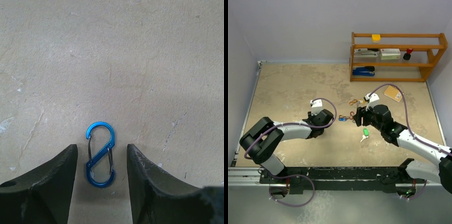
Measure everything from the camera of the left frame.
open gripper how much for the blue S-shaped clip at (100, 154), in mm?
19
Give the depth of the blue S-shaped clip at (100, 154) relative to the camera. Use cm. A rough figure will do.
15
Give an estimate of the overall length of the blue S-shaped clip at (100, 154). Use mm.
52
